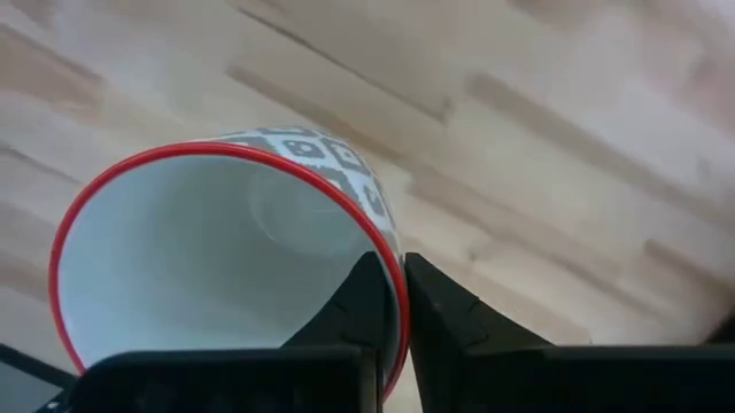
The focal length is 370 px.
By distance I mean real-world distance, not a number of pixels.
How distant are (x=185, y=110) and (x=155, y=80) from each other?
0.030 metres

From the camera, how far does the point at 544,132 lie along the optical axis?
10.58 inches

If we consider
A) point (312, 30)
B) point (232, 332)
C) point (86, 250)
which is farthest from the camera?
point (312, 30)

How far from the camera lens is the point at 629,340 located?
309mm

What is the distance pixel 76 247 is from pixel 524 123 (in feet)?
0.868

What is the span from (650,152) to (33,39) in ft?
1.496

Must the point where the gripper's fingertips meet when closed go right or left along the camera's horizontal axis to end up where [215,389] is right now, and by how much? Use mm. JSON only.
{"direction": "left", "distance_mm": 25}

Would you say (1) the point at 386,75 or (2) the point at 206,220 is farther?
(1) the point at 386,75

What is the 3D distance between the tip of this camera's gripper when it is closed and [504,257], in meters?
0.213

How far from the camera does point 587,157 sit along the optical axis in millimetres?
272

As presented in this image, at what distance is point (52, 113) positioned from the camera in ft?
0.933

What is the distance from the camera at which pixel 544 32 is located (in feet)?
0.824

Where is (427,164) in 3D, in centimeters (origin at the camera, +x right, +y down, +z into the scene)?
(4.6, -3.2, 27.9)

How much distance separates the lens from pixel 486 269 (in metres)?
0.299

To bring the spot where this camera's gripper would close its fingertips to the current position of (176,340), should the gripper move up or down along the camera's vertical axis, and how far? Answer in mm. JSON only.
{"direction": "down", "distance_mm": 29}

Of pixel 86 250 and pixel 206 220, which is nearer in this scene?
pixel 86 250

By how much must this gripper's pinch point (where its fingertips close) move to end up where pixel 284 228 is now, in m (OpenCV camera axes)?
(-0.048, -0.009, 0.061)

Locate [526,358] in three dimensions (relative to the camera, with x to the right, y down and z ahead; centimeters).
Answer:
(1.7, 1.6, 3.9)

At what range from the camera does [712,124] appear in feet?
0.855

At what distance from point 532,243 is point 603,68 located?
0.440 ft

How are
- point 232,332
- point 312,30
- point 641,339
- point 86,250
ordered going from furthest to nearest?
point 641,339, point 312,30, point 232,332, point 86,250

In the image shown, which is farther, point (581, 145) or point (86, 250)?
point (581, 145)

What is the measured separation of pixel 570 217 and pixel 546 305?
0.077m

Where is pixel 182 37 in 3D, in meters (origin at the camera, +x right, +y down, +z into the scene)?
(-0.131, -0.121, 0.264)

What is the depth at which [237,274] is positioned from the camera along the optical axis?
0.518 feet

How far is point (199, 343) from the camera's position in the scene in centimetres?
13.6

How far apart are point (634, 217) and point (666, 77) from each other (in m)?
0.101
